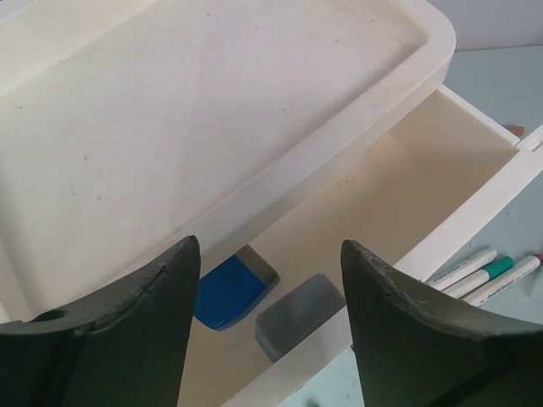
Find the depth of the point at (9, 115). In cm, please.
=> 22.1 cm
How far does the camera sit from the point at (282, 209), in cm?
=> 17.6 cm
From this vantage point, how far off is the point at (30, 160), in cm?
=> 20.5 cm
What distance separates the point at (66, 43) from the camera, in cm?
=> 23.1 cm
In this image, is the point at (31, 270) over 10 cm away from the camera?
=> Yes
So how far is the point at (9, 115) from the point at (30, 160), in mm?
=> 41 mm
